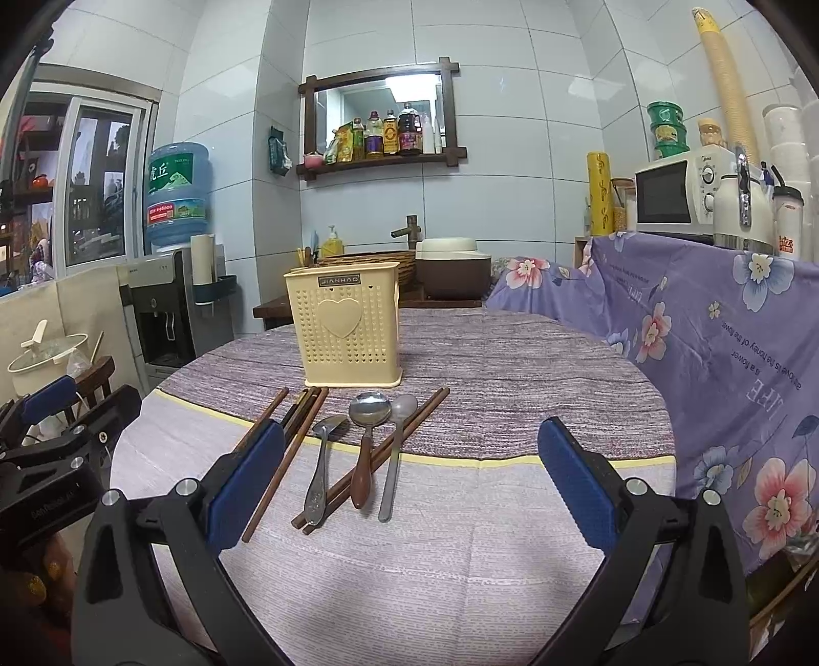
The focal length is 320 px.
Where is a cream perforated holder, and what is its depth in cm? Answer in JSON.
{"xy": [345, 308], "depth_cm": 37.2}
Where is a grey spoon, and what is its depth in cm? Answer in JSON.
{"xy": [317, 493], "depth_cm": 21.1}
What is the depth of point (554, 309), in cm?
84.2
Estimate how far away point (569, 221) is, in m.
1.24
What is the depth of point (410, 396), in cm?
35.8
